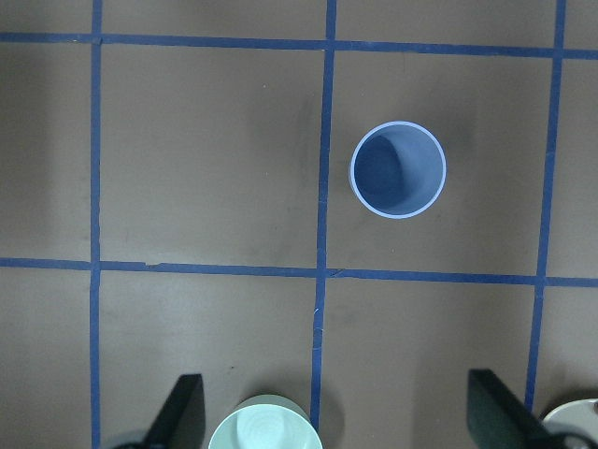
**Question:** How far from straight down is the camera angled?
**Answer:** 6°.

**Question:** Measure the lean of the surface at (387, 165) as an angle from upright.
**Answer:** 82°.

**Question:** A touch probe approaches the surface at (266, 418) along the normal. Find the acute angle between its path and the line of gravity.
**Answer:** 4°.

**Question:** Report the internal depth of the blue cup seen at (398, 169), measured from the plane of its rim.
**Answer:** 101 mm.

